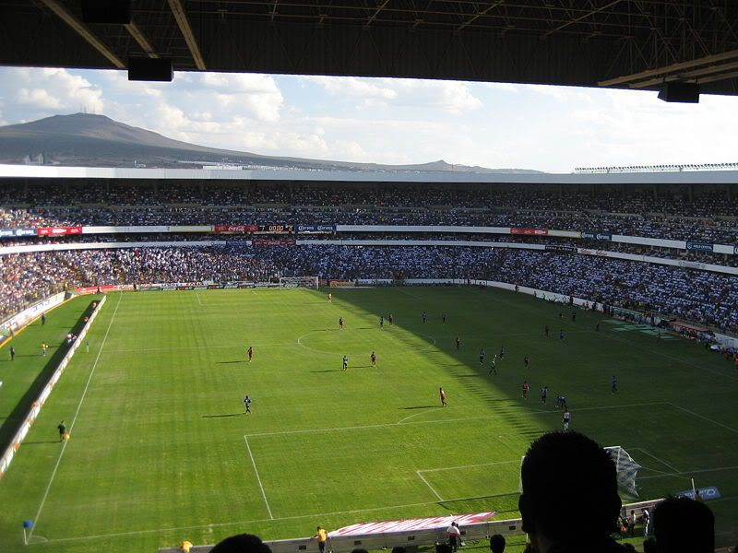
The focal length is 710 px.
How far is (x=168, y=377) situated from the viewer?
39938mm

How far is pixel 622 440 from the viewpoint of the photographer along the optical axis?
30516 millimetres

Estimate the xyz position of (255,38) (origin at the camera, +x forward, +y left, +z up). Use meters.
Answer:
(17.08, 2.71, 5.72)

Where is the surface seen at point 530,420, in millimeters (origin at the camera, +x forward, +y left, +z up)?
(32906, -7483, -6673)

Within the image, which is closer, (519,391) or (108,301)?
(519,391)

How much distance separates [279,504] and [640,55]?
1744 cm

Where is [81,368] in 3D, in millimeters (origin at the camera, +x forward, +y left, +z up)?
(41469, 16739, -5347)

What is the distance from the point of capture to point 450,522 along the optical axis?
2109 cm

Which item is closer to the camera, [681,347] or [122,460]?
[122,460]

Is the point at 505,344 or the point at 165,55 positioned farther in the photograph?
the point at 505,344

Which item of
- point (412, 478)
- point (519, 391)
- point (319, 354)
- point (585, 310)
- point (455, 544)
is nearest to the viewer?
point (455, 544)

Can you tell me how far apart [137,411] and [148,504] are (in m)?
10.8

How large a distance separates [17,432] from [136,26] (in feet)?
67.1

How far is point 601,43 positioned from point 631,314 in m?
45.7

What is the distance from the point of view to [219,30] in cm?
1684

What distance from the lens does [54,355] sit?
44.4 metres

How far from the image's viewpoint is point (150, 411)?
33.6 metres

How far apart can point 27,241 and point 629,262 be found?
64.0 meters

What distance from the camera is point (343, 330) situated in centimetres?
5459

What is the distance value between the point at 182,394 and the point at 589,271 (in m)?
51.6

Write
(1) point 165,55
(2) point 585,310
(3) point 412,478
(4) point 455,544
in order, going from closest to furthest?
(1) point 165,55
(4) point 455,544
(3) point 412,478
(2) point 585,310

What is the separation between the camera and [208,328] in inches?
2162

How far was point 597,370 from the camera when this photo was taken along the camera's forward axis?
4319 cm
